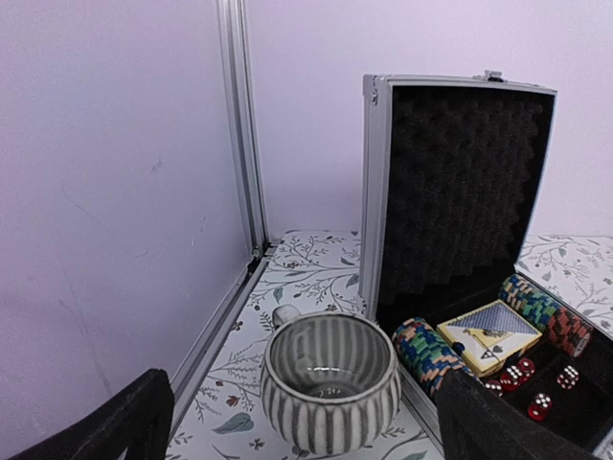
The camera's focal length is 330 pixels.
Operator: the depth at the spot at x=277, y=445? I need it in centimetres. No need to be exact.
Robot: approximately 21 centimetres
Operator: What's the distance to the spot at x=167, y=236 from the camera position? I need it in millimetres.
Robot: approximately 325 millimetres
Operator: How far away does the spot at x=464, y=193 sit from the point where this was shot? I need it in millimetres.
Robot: approximately 252 millimetres
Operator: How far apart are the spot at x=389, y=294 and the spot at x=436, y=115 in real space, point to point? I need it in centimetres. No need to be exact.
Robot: approximately 16 centimetres
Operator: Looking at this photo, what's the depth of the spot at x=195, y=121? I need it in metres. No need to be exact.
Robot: approximately 0.37 metres
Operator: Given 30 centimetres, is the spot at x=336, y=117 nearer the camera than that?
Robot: nope
